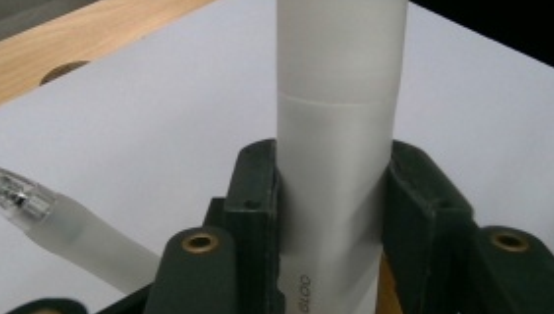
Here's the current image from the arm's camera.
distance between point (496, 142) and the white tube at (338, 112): 9 inches
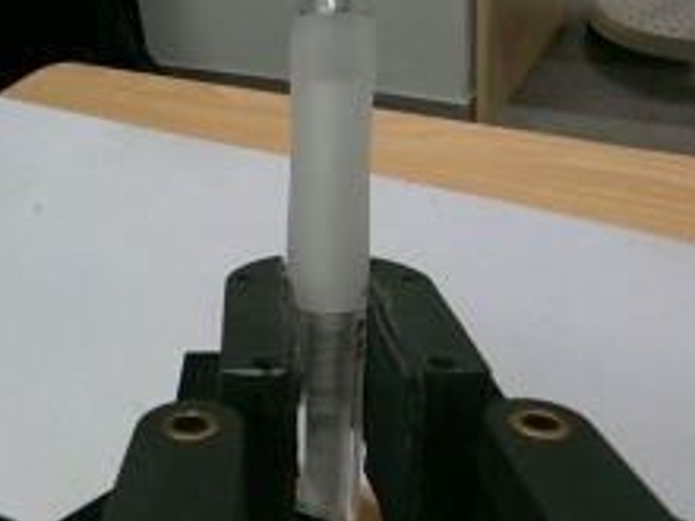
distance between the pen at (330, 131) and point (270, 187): 11 inches
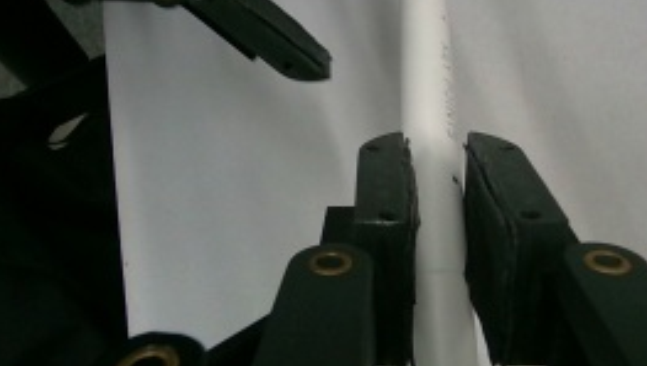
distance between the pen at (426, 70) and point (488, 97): 4 inches
